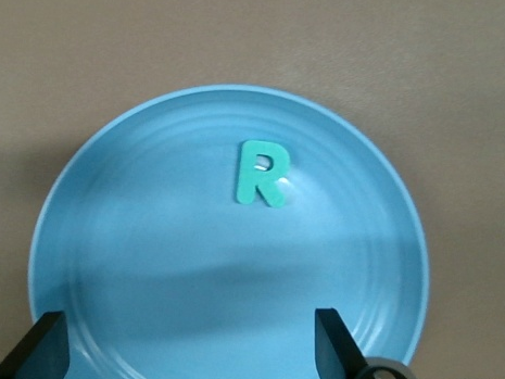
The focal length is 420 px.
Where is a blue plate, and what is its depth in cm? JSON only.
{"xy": [189, 288], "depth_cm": 22.6}
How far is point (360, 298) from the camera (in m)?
0.22
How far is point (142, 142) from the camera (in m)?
0.21
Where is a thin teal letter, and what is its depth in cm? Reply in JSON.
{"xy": [254, 177], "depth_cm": 21.5}
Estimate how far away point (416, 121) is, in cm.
22.6
